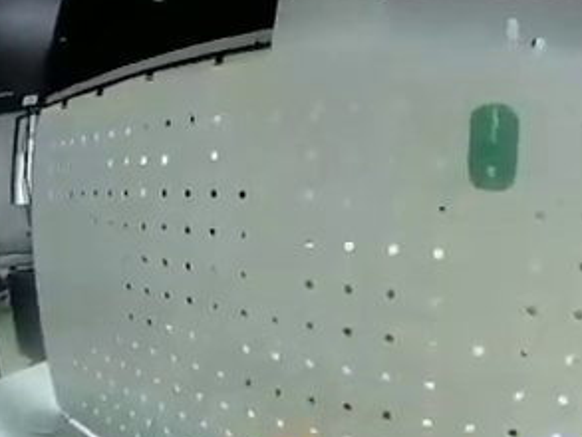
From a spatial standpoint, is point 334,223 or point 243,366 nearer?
point 334,223

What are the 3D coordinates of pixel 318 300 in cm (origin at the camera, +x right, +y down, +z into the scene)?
(1.6, 4.9, 24.8)

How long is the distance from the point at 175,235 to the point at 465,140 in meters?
0.211

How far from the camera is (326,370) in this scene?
0.814ft

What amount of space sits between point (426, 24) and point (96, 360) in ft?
9.177

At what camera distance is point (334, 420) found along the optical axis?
0.813 feet

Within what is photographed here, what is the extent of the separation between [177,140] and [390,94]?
0.528ft

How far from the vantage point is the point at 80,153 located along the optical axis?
378 millimetres

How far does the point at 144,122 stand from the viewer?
32.3 centimetres

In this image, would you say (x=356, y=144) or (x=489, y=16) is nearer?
(x=356, y=144)

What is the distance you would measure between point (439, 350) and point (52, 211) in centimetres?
41.3

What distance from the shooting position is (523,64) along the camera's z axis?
0.183 metres

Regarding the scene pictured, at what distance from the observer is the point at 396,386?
0.740 feet

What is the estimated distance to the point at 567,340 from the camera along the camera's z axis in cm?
17.5

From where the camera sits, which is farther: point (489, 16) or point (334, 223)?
point (489, 16)

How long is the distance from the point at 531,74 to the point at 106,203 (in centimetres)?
34.0

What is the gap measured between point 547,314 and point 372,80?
160 millimetres

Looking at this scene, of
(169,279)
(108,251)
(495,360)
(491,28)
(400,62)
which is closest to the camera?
(495,360)

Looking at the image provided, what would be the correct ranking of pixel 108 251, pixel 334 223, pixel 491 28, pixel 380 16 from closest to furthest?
pixel 334 223 → pixel 108 251 → pixel 491 28 → pixel 380 16

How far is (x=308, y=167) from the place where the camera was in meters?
0.247

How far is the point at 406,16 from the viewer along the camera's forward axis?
2596 mm

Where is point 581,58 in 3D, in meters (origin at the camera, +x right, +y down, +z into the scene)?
(0.141, -0.088, 0.167)

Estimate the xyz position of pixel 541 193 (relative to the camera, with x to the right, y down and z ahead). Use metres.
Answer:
(0.122, -0.014, 0.182)
